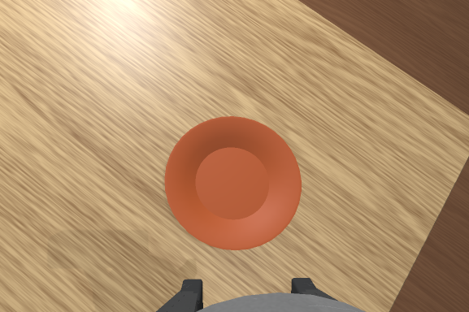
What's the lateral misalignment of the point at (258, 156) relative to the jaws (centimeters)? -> Right 3.6 cm.
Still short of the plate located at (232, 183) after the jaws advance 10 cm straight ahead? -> Yep.
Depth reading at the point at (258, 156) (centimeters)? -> About 36.9 cm.
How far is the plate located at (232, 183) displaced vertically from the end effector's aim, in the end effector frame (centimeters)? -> Up 0.8 cm.
